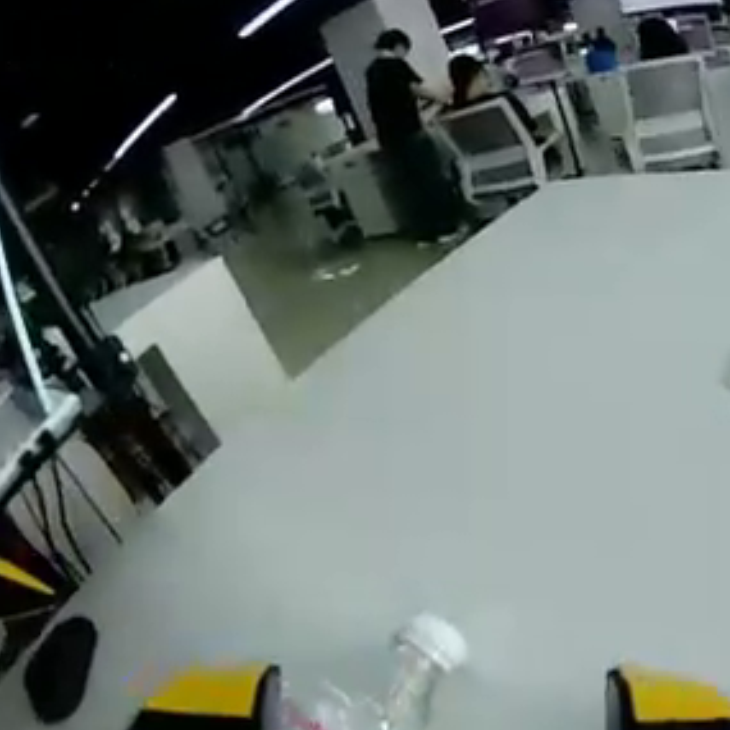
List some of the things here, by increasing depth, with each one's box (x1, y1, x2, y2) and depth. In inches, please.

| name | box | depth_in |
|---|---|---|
| black computer mouse | [23, 617, 100, 725] | 12.5 |
| white office chair | [625, 56, 717, 172] | 71.4 |
| white office chair | [438, 97, 558, 200] | 96.8 |

